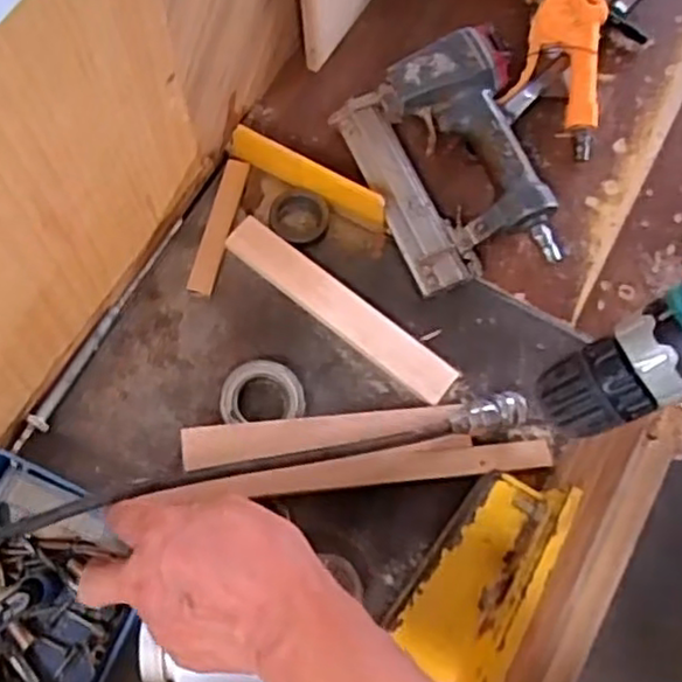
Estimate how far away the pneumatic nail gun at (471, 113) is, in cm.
60.7
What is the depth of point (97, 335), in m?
0.582
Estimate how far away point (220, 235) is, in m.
0.618
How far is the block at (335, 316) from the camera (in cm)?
58.1
